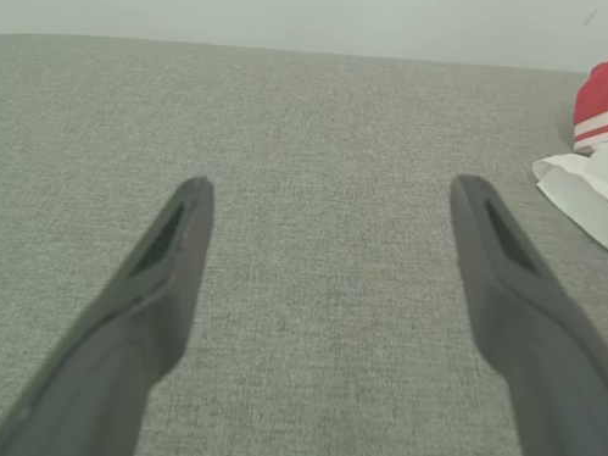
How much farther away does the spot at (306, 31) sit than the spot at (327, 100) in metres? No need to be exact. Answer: about 0.23 m
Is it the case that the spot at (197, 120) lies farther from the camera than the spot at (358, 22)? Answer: nope
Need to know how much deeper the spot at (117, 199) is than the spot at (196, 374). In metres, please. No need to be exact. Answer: about 0.07 m
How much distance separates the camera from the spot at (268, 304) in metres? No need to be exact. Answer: about 0.23 m
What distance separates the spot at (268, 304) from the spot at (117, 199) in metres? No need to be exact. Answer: about 0.09 m
